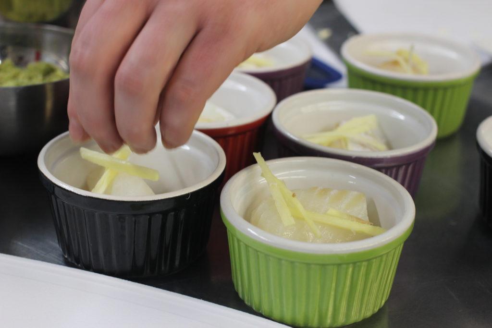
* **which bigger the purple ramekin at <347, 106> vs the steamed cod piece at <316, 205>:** purple ramekin
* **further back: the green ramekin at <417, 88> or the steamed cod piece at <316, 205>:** green ramekin
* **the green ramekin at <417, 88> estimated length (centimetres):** 8.8
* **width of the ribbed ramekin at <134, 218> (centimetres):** 7.5
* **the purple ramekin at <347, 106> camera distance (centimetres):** 52.7
